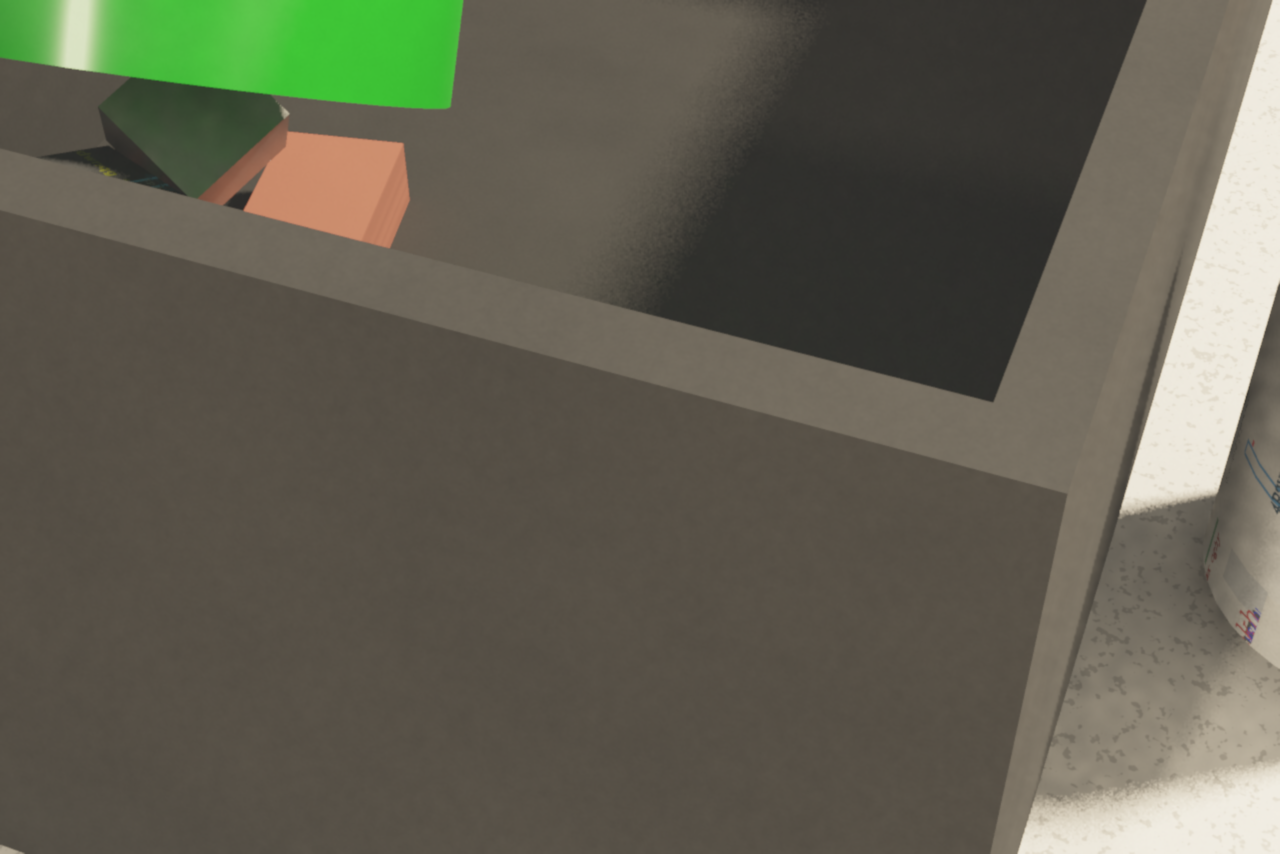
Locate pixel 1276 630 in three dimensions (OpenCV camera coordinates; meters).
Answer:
(0.129, 0.041, 0.398)

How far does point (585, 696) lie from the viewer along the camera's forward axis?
0.896 feet

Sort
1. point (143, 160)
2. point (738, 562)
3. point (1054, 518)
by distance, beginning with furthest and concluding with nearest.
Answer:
1. point (143, 160)
2. point (738, 562)
3. point (1054, 518)

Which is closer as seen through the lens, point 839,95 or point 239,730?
point 239,730

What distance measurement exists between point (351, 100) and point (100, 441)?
0.109 meters

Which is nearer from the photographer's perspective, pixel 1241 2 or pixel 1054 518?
pixel 1054 518

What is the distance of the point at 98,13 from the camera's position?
341 millimetres

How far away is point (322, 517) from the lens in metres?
0.268

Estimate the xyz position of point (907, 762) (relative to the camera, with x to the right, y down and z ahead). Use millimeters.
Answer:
(35, 44, 256)

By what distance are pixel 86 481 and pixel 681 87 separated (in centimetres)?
30.5

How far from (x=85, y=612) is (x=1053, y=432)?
16.4 cm

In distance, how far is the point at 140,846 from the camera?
0.359 m

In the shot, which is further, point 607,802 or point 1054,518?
point 607,802

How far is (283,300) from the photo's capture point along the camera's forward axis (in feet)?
0.789

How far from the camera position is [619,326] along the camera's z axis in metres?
0.233

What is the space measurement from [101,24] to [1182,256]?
21.0 cm

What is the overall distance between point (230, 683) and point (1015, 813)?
126 millimetres

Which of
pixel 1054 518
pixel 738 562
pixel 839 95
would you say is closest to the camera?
pixel 1054 518

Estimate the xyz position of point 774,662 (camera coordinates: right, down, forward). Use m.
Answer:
(0.017, 0.030, 0.252)

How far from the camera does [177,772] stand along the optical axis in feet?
1.095

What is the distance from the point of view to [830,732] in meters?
0.258

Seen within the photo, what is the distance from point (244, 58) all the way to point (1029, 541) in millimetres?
188

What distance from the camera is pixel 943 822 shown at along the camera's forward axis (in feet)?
0.858
